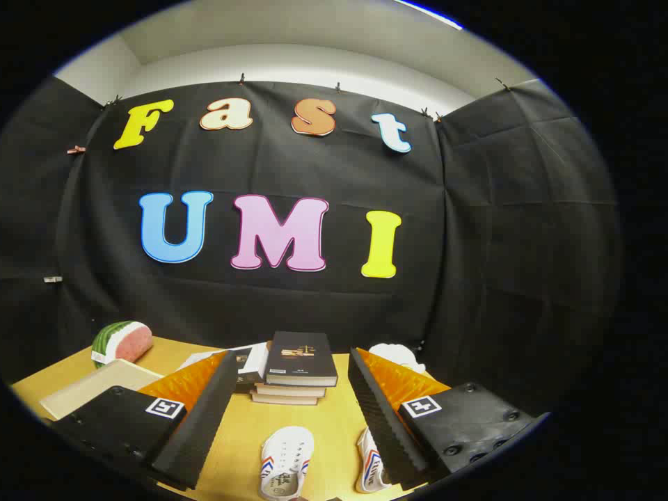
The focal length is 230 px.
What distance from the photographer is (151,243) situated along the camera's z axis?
2.366 ft

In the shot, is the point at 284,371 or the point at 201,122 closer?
the point at 284,371

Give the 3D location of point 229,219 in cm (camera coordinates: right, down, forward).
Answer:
(-39.7, -14.2, 81.1)

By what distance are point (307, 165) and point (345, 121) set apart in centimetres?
36.2

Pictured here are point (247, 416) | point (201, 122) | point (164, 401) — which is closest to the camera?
point (164, 401)

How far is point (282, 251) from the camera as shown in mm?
867

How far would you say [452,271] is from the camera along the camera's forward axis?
3.451ft

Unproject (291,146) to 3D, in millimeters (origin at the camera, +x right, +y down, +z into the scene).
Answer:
(-166, -517, 879)

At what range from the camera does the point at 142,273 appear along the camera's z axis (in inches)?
27.78

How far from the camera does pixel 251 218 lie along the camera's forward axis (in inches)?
32.81

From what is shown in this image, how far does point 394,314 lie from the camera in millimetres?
1006

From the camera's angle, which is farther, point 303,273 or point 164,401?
point 303,273

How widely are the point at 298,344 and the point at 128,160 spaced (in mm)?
1177

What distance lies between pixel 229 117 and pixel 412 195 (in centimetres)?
95.7

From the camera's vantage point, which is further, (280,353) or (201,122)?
(201,122)

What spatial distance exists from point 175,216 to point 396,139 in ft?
3.691

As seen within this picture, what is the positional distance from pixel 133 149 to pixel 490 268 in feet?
5.937

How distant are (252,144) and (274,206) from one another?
0.339 metres

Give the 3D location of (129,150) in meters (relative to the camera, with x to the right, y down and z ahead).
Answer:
(-0.939, -0.582, 0.654)

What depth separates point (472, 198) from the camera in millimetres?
999

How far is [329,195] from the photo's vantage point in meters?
0.923

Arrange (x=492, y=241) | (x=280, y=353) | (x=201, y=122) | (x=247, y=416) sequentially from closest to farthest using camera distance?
(x=247, y=416) → (x=280, y=353) → (x=201, y=122) → (x=492, y=241)

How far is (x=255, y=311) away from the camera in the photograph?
0.835 m
